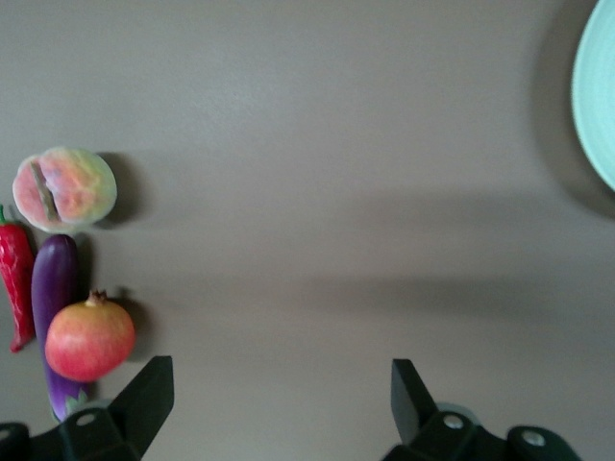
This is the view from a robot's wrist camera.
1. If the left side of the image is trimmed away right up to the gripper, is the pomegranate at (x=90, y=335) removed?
Yes
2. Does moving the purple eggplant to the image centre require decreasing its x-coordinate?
No
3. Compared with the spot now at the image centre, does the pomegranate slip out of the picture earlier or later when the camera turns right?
Earlier
